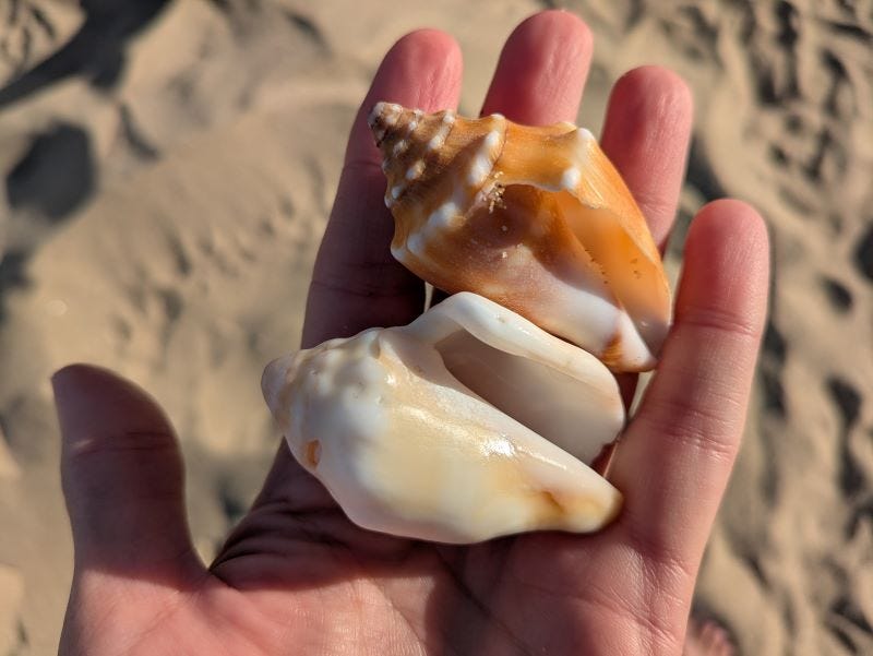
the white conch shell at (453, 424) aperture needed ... 0.04 m
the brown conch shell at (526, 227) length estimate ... 0.07 m
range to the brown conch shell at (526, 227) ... 0.24 m
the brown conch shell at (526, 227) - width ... 0.04 m
